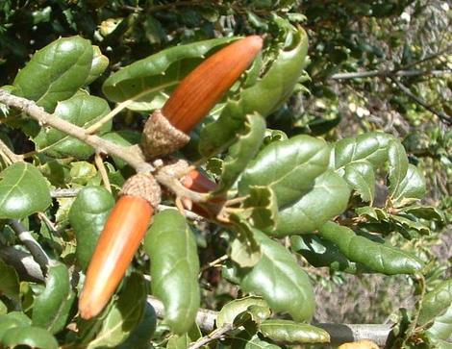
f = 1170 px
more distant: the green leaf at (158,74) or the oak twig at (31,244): the oak twig
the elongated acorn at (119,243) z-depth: 256 mm
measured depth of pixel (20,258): 369 mm
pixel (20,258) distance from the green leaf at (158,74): 98 mm
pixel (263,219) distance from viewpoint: 272 mm
